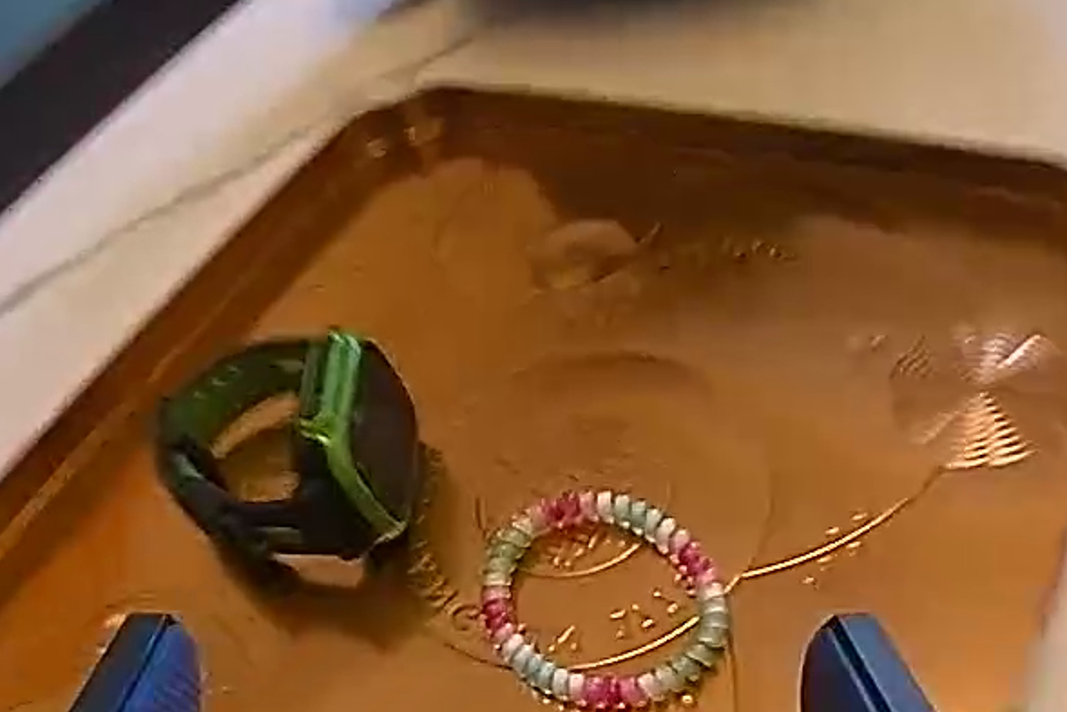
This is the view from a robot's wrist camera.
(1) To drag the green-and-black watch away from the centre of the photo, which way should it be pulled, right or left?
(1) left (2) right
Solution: 1
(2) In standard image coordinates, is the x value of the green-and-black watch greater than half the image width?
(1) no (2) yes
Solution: 1
